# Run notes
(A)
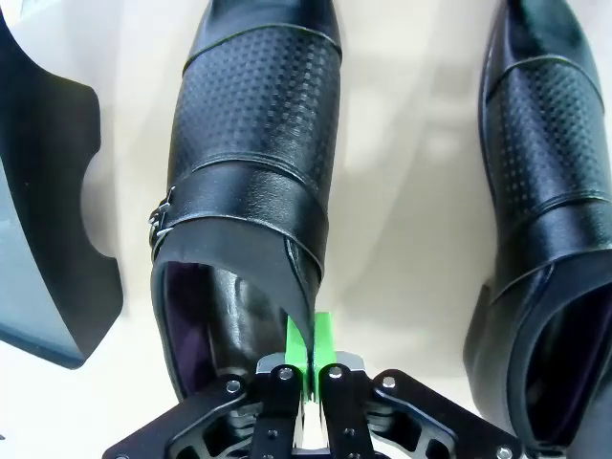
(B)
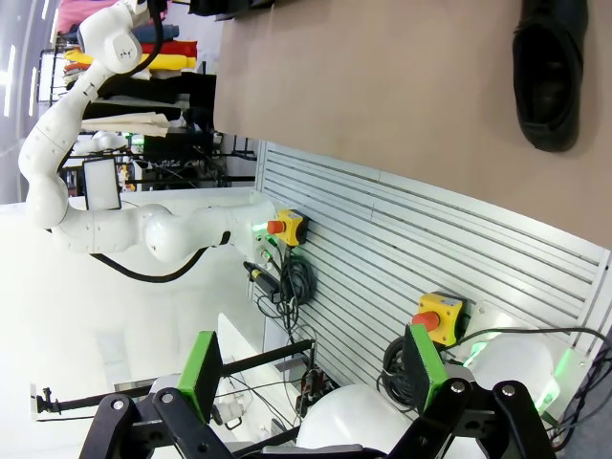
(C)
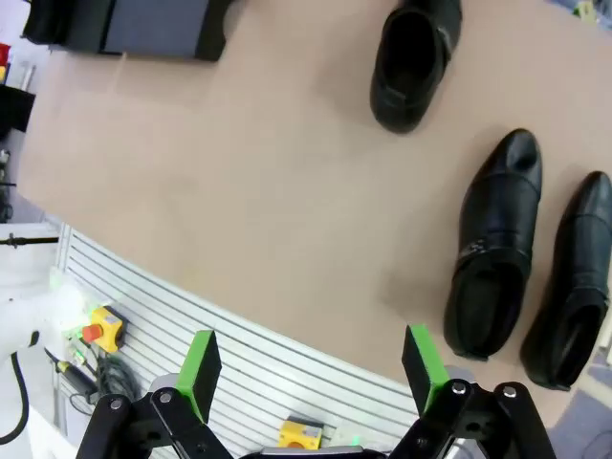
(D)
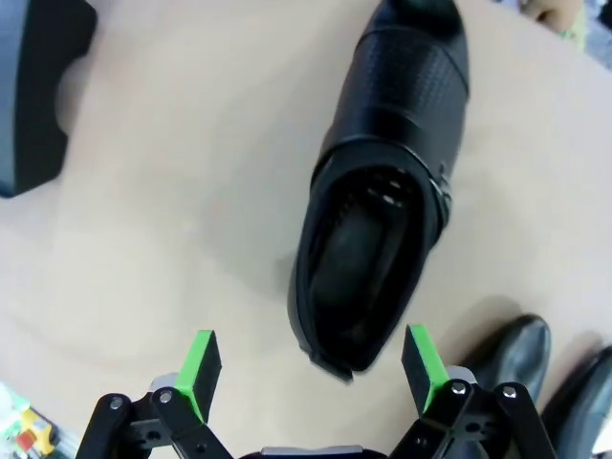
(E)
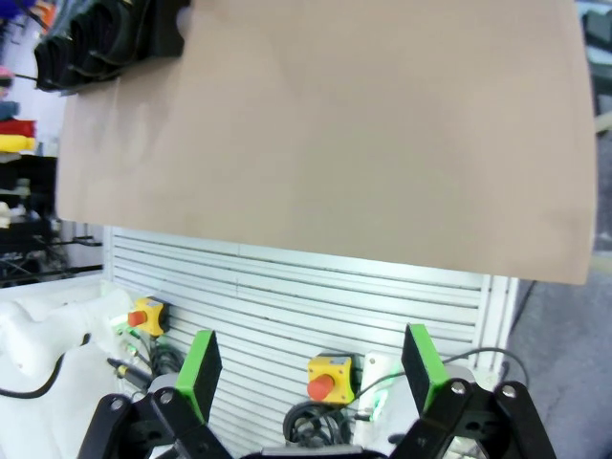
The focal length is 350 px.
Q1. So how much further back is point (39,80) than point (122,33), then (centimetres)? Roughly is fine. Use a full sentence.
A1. The additional distance from the camera to point (39,80), beyond point (122,33), is 11 cm.

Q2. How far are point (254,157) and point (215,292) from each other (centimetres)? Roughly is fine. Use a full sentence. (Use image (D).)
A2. A string stretched from point (254,157) to point (215,292) would measure 11 cm.

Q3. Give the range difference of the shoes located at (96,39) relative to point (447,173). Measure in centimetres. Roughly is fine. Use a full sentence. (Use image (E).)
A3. Depth-wise, the shoes located at (96,39) exceeds point (447,173) by 11 cm.

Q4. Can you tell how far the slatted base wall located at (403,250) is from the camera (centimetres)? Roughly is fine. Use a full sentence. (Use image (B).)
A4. From the lens, the slatted base wall located at (403,250) is about 69 cm away.

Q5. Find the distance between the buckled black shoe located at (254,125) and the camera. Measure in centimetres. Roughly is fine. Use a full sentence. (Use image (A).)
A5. The buckled black shoe located at (254,125) sits 13 cm from the camera.

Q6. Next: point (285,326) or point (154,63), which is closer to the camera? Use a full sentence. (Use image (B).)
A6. Between point (285,326) and point (154,63), the one closer to the camera is point (285,326).

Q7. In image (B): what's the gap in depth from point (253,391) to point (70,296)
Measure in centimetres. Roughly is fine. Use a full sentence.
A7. Depth-wise, point (70,296) exceeds point (253,391) by 35 cm.

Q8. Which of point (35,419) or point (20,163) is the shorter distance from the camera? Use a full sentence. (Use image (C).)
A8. Measured from the camera, the closer of point (35,419) and point (20,163) is point (20,163).

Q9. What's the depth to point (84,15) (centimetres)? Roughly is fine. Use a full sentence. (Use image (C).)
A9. Seen from the camera, point (84,15) lies at a depth of 46 cm.

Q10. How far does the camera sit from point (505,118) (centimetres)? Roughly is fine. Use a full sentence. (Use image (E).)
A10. The camera sees point (505,118) at a depth of 36 cm.

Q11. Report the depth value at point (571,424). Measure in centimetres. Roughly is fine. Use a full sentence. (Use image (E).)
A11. Point (571,424) has a depth from the camera of 99 cm.

